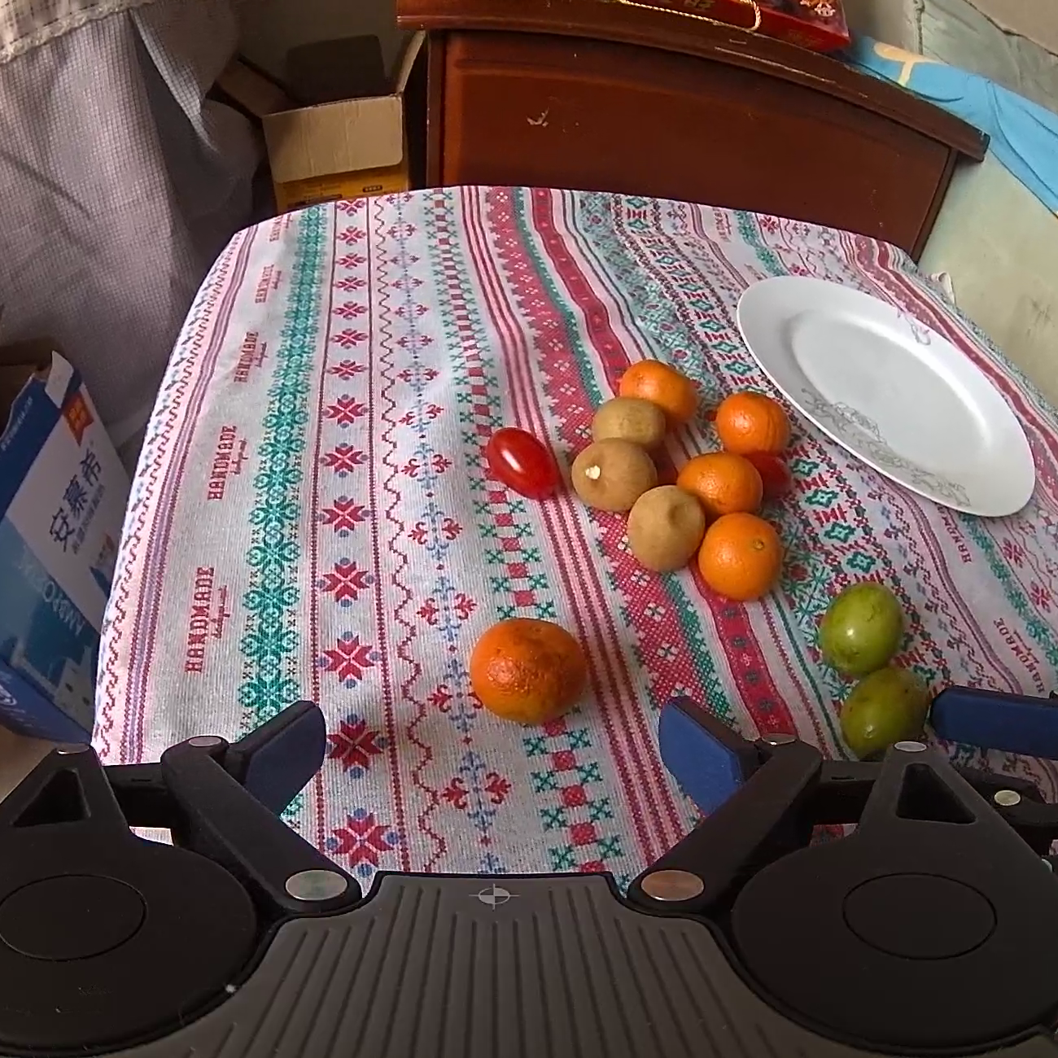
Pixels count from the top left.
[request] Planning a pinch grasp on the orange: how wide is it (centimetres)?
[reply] 3.2
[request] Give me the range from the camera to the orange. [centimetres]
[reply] 15.2
